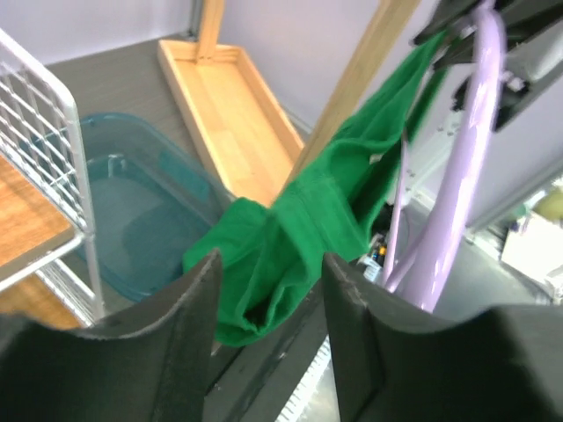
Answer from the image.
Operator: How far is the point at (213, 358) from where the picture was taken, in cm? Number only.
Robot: 52.2
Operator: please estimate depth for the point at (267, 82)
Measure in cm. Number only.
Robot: 104.1
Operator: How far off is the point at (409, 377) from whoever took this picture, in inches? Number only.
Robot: 2.2
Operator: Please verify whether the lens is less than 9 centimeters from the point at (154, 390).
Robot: yes
